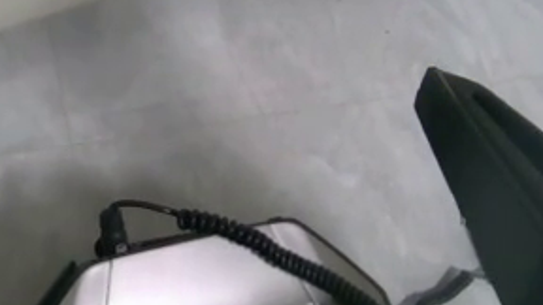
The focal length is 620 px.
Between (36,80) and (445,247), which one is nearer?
(36,80)

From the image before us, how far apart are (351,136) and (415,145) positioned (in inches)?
4.77

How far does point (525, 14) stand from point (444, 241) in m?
0.504

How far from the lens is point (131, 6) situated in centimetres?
89.5

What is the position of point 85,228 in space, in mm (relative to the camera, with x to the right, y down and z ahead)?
(-248, 103, 797)

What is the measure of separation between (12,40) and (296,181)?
1.531 feet

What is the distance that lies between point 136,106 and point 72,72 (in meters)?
0.104

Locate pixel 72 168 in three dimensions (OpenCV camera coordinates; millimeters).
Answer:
(-270, 23, 804)

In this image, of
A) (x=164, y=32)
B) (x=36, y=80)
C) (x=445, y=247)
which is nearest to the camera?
(x=36, y=80)

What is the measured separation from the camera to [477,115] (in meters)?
0.110

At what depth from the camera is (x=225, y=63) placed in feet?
3.120

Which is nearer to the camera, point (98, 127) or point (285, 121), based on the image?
point (98, 127)

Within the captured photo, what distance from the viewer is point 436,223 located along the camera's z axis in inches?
41.38

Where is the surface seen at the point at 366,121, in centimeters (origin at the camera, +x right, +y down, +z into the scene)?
(14.7, -5.2, 104.1)

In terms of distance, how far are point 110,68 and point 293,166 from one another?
1.029 ft

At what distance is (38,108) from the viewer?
79.8 cm

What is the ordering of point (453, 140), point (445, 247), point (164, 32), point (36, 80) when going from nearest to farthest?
1. point (453, 140)
2. point (36, 80)
3. point (164, 32)
4. point (445, 247)

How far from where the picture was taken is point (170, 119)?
88.9cm

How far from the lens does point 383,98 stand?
1068mm

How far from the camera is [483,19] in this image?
121.4 cm

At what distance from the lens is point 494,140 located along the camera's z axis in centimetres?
10.6

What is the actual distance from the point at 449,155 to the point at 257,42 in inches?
34.94
